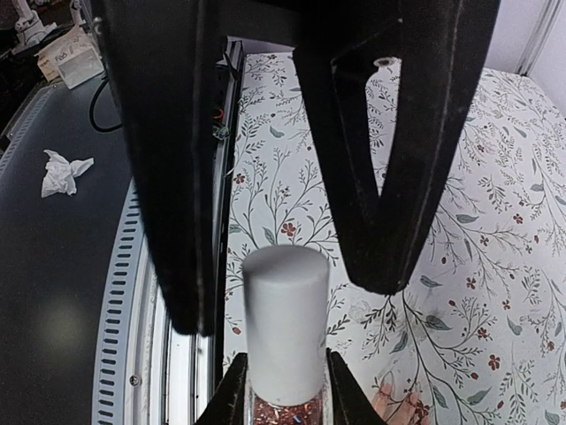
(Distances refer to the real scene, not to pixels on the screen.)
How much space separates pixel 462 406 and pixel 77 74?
0.852 m

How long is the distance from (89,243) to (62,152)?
0.704ft

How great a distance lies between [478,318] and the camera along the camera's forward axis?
10.30 inches

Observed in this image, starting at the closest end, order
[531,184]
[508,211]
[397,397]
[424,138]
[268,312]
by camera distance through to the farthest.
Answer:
[424,138] → [268,312] → [397,397] → [508,211] → [531,184]

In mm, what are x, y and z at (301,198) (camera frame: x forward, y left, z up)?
(349, -20, 14)

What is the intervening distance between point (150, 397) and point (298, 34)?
30.6 centimetres

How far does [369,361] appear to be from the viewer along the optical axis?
0.250 meters

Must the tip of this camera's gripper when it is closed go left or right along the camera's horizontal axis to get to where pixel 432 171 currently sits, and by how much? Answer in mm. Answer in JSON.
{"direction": "right", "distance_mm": 26}

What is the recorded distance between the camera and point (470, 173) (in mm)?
365

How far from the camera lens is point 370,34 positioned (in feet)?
0.210

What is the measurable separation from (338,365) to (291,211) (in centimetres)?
26.2

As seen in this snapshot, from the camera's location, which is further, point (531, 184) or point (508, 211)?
point (531, 184)

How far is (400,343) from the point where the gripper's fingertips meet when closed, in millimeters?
212

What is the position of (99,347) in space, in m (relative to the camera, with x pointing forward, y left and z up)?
(0.255, 0.195, -0.144)

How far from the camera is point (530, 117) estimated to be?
44.3 centimetres

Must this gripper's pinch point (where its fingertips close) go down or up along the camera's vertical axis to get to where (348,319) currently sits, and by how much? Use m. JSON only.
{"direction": "down", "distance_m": 0.052}

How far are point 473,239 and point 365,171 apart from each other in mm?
318

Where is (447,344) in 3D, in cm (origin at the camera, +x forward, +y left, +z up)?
(25.1, -16.4, -13.4)

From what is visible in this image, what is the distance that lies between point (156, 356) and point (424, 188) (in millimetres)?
292

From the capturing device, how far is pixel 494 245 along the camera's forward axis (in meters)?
0.306

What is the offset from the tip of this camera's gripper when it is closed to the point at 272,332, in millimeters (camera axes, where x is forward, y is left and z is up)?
(-16, 4, 19)

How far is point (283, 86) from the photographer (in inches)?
18.58

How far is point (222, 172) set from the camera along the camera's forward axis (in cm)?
37.4

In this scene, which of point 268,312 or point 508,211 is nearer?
point 268,312

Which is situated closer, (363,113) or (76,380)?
(363,113)

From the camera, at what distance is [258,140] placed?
0.402 meters

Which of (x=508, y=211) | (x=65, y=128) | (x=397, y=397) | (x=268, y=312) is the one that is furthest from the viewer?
(x=65, y=128)
